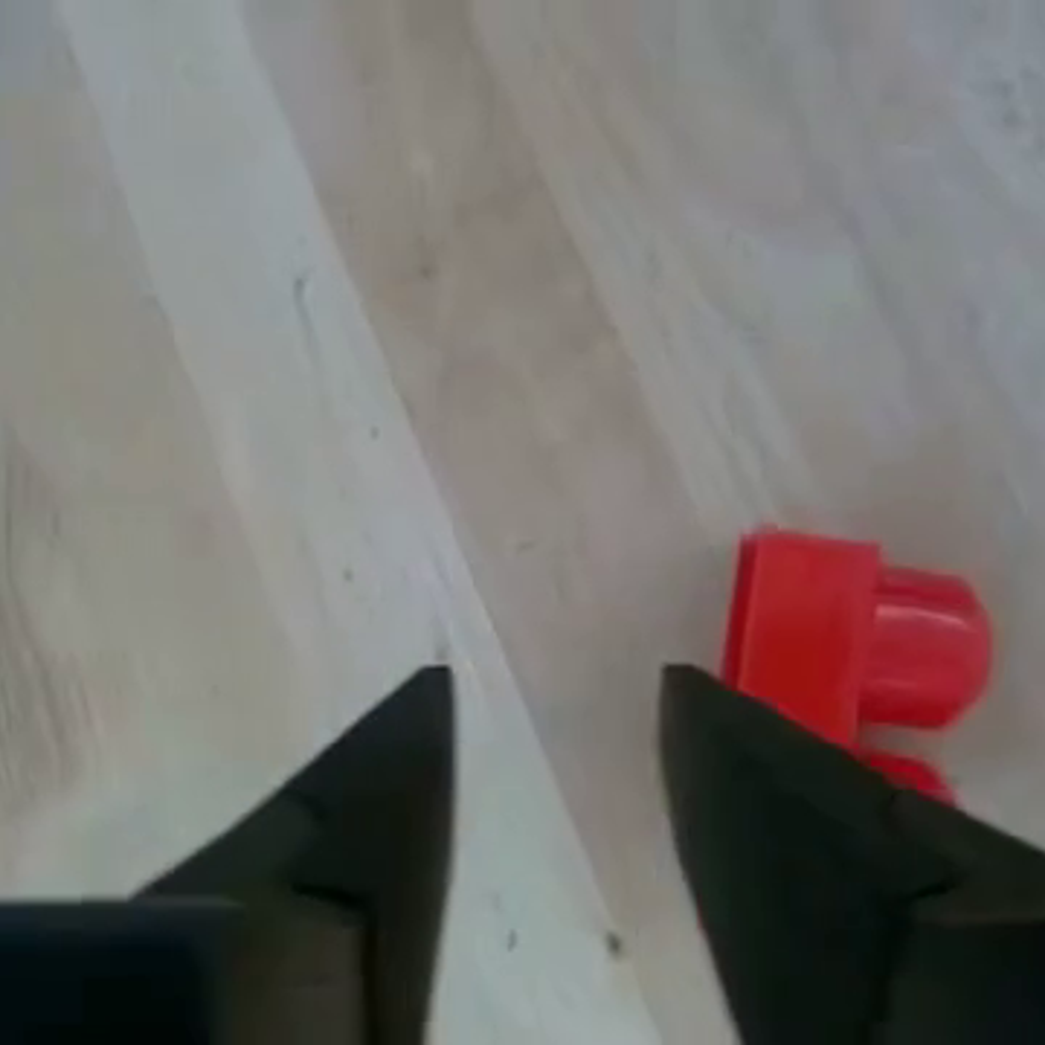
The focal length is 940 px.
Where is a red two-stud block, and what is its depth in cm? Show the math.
Position in the image: (854, 640)
Endpoints: (731, 606), (976, 698)
Apparent span = sqrt((976 - 731)^2 + (698 - 606)^2) = 262 px
Actual span ≈ 3.9 cm
Depth = focal length * actual span / apparent span = 940 * 3.9 / 262 = 14.0 cm
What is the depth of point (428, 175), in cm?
20.6
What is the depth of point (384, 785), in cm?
7.4
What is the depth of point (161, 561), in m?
0.223
